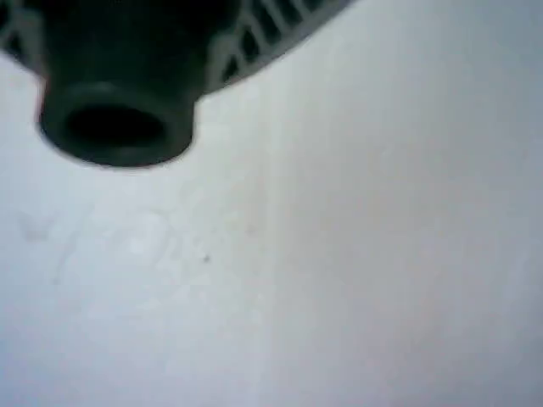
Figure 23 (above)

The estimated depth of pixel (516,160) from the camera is 28.6cm.
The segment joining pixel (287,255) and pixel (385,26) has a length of 19.2cm.
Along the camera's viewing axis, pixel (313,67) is 30.1cm out.
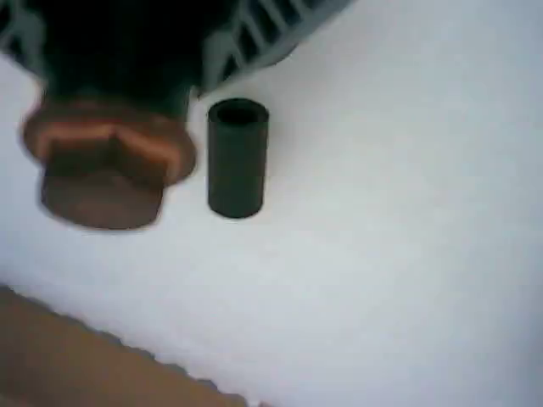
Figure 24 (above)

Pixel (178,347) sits 24.0cm from the camera.
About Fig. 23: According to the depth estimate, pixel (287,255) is 26.8cm from the camera.
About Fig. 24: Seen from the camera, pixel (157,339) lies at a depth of 24.1cm.
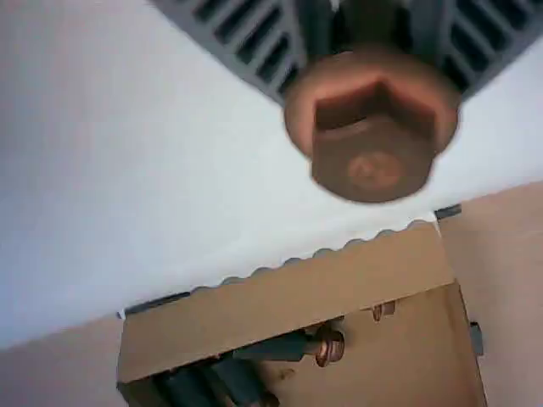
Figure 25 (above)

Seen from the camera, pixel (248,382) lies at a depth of 27.2cm.
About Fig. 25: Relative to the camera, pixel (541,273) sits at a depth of 29.4cm.
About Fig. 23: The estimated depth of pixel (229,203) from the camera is 27.7cm.
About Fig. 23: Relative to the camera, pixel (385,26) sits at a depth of 30.0cm.
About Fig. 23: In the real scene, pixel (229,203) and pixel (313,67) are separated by 12.5cm, point to point.
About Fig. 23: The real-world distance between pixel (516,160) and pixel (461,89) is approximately 6.7cm.
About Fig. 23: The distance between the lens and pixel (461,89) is 29.8cm.
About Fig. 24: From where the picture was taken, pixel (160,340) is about 24.1cm away.
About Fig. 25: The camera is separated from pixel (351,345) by 28.4cm.
